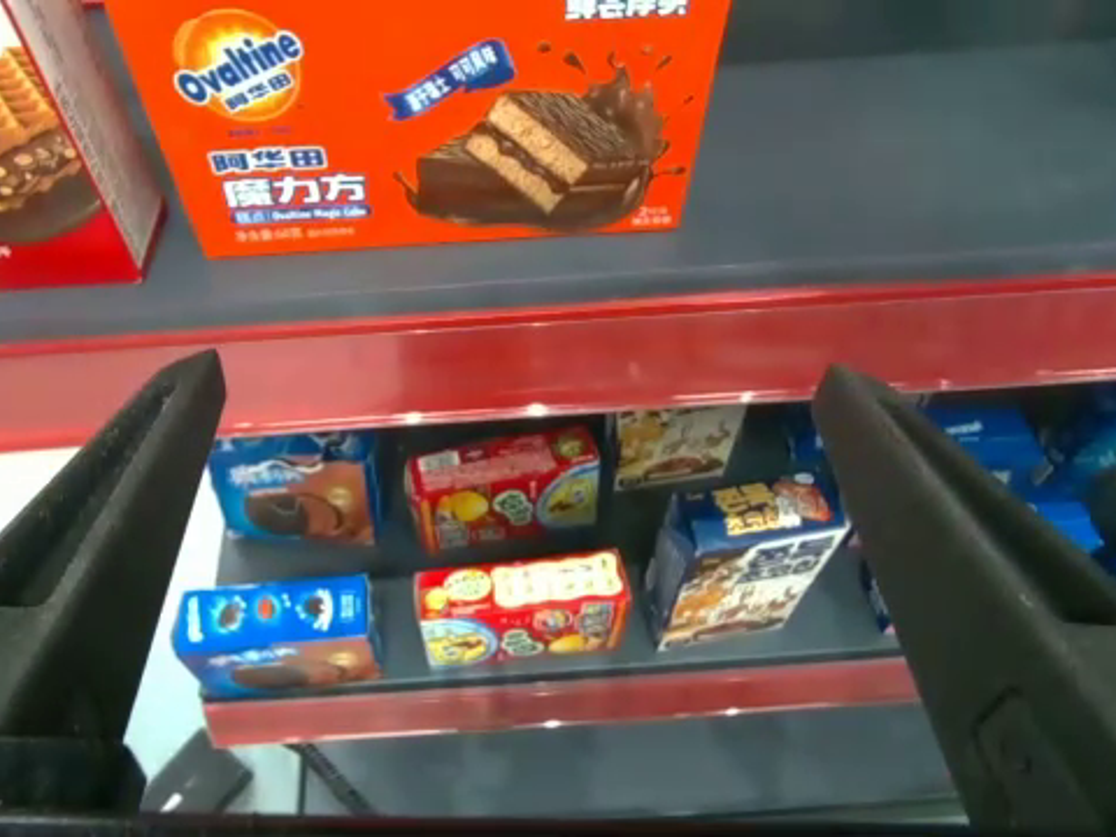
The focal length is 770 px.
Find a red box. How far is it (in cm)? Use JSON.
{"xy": [528, 607], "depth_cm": 55.1}
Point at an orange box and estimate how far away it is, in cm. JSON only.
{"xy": [377, 124], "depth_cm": 24.8}
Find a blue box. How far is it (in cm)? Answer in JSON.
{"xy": [275, 638], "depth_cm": 54.0}
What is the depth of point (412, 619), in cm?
61.9
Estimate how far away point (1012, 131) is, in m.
0.311
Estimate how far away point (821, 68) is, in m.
0.344
